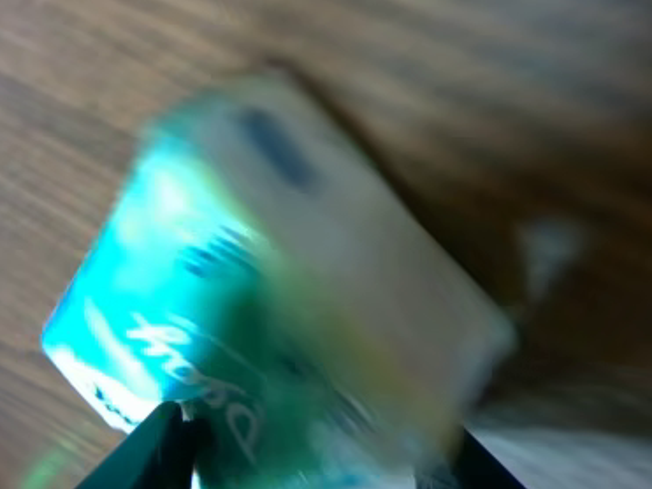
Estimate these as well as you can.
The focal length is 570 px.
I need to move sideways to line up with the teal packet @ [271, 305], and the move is 0.6 centimeters to the left.
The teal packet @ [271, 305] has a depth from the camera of 7.5 centimeters.
